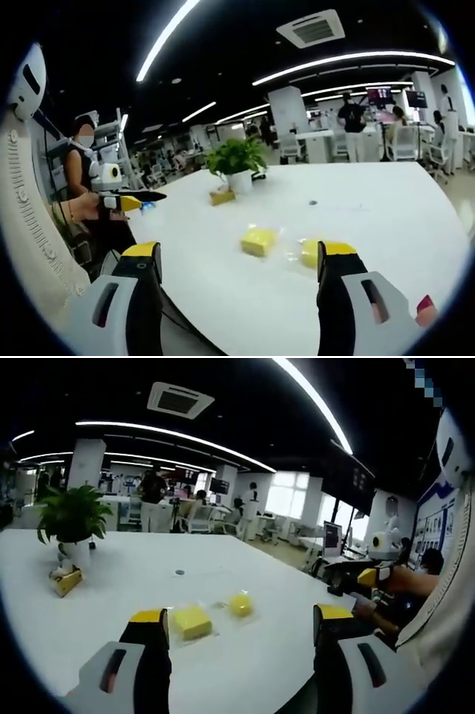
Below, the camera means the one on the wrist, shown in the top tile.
Q1. what is the distance from camera to the spot at [263, 207] minus the distance to the square block at [258, 241]
In cm, please.
A1. Looks like 26.8 cm.

Q2. In the actual world, the square block at [258, 241] is how far from the spot at [150, 161]? In cm, please.
A2. Looks like 589.2 cm.

Q3. If you measured from the camera, how much farther would the round sample at [309, 253] be than the spot at [119, 209]? In cm, please.
A3. My estimate is 8.3 cm.

Q4. Is it more than 30 cm from the camera to the spot at [198, 213]? Return a boolean.
A4. True

Q5. Given the potted plant at [236, 159] and the spot at [285, 148], return the one closer to the camera.
A5. Pretty sure it's the potted plant at [236, 159].

Q6. Looking at this photo, what's the depth of the spot at [235, 132]? In cm, please.
A6. Maybe 525.7 cm.

Q7. Give me the depth of the spot at [150, 161]. In cm, please.
A7. About 520.4 cm.

Q8. What's the camera depth reading for the spot at [224, 127]? In cm, please.
A8. I'd say 526.0 cm.

